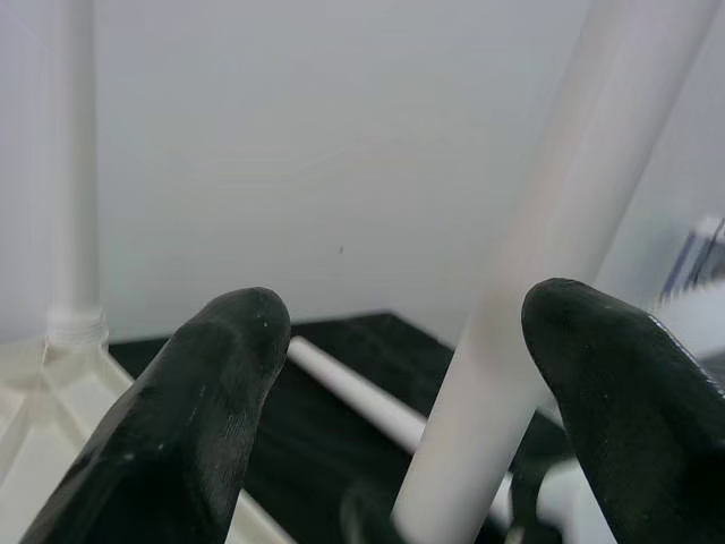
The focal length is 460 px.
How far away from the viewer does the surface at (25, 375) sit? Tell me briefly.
Looks like 0.388 meters.
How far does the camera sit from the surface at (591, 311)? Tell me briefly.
Estimated at 0.080 meters.
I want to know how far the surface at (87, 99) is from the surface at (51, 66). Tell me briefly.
0.030 meters
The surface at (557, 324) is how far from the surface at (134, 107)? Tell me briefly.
Best guess: 0.417 meters.
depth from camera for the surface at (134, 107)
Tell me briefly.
Estimated at 0.391 meters.
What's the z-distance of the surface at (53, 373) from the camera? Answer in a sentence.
That's 0.390 meters.
